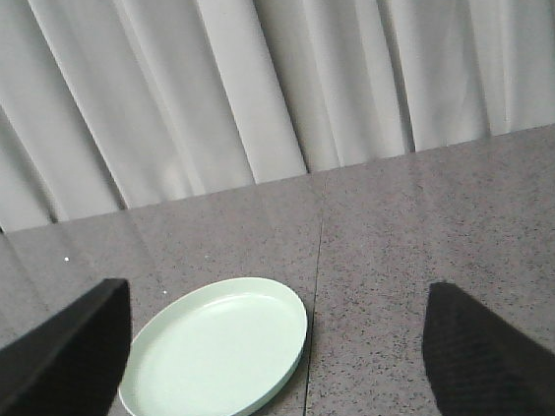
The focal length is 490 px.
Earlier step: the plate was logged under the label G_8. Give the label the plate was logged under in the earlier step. G_8
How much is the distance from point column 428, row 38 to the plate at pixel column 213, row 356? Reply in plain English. ~51.1 cm
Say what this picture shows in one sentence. A pale, empty plate sits on a speckled grey-brown tabletop in front of a light grey curtain, with dark blurry gripper fingers at the lower corners.
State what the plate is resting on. The plate is on the speckled tabletop.
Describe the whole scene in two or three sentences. A speckled grey-brown surface with a thin seam running across it holds a single pale plate with nothing on it. Behind the surface hangs a light grey curtain with vertical folds. Two dark, out-of-focus gripper fingers intrude at the bottom left and bottom right.
